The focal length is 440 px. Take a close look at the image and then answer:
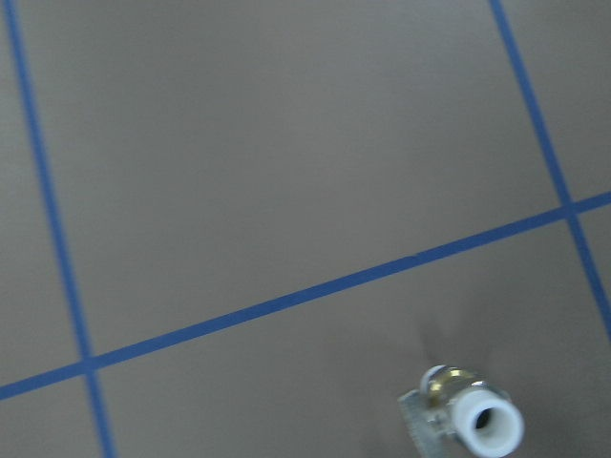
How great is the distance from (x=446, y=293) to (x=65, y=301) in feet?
0.95

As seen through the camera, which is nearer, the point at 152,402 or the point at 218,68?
the point at 152,402

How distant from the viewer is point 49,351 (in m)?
0.33

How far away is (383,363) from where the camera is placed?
33.4 centimetres

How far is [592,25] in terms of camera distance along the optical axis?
35.9cm

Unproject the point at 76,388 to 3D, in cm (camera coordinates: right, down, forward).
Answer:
(-16.9, 11.7, 32.7)

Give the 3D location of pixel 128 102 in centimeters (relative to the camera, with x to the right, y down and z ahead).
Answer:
(-13.8, -10.0, 34.6)

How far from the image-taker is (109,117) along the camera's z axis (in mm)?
344

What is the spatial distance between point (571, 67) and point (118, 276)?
1.290ft

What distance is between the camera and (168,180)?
0.34 m

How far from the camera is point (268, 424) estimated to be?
32.9 cm

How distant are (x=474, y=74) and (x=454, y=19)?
49 mm

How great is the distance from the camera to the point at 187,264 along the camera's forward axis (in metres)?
0.34

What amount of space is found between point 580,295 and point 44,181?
0.42 metres

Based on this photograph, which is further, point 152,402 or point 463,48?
point 463,48

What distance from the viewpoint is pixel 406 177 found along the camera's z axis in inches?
13.61

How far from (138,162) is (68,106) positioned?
2.82 inches

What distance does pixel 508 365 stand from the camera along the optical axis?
0.34 meters

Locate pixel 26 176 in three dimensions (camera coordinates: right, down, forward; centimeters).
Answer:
(-21.4, -4.2, 33.9)

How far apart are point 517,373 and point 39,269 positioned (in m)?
0.37
